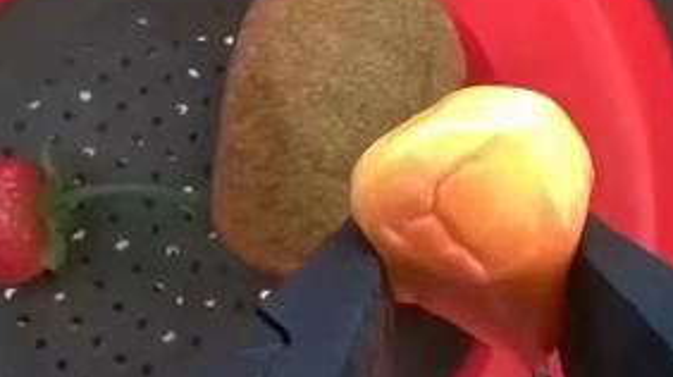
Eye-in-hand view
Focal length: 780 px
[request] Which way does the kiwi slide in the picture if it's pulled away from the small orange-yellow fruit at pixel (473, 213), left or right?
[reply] left
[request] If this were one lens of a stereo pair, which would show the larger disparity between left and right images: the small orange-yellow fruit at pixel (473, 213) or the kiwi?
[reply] the small orange-yellow fruit
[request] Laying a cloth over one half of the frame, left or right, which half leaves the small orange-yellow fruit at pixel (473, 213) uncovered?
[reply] left
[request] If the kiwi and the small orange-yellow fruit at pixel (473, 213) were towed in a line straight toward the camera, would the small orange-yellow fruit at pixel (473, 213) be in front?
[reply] yes
